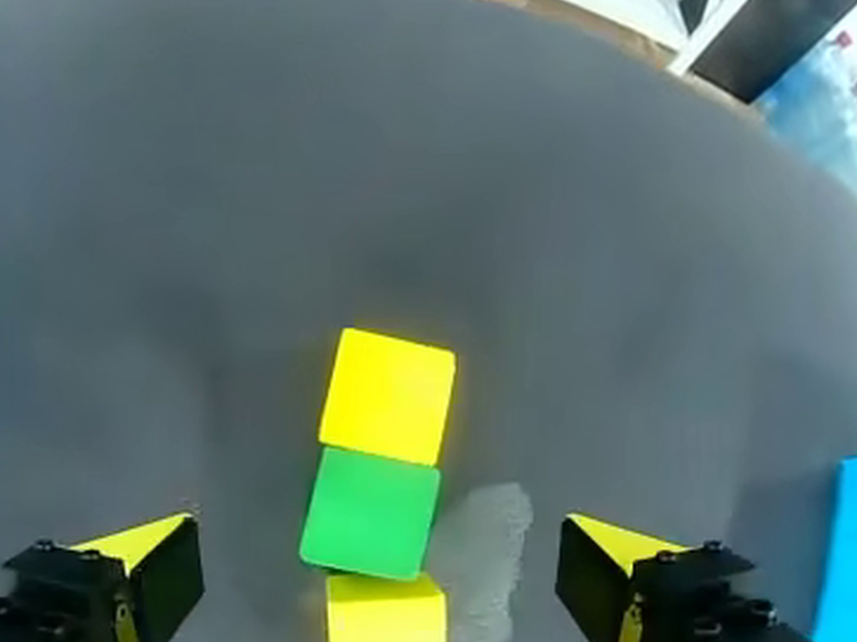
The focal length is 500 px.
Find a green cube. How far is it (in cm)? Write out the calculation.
Position in the image: (374, 501)
Edge pixels: (311, 503), (429, 528)
Apparent span = √((429 − 311)² + (528 − 503)²) = 121 px
Actual span ≈ 2.9 cm
Depth = focal length × actual span ÷ apparent span = 500 × 2.9 ÷ 121 = 12.0 cm
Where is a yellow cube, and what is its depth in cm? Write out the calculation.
Position in the image: (390, 383)
Edge pixels: (332, 384), (447, 410)
Apparent span = √((447 − 332)² + (410 − 384)²) = 118 px
Actual span ≈ 2.9 cm
Depth = focal length × actual span ÷ apparent span = 500 × 2.9 ÷ 118 = 12.3 cm
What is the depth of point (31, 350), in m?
0.135
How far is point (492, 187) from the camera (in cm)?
16.9
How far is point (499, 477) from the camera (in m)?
0.147
